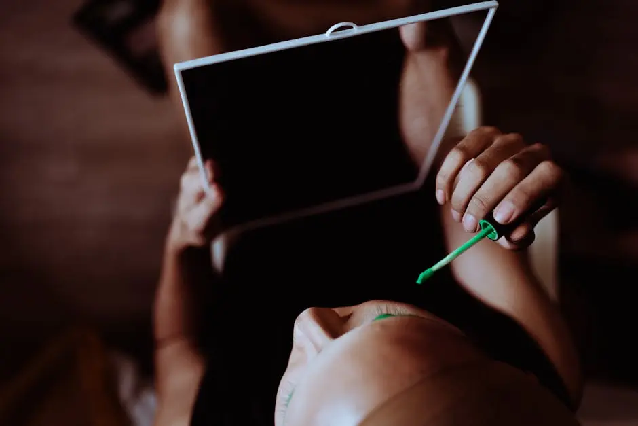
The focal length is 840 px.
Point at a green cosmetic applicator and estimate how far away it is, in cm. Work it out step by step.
Position in the image: (484, 232)
Endpoints: (417, 280), (517, 223)
Apparent size = √((517 − 417)² + (280 − 223)²) = 115 px
True size ≈ 8.0 cm
Distance = focal length × true size ÷ apparent size = 840 × 8.0 ÷ 115 = 58.4 cm
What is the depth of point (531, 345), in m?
0.627
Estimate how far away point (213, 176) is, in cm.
64.1
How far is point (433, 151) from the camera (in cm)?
66.6
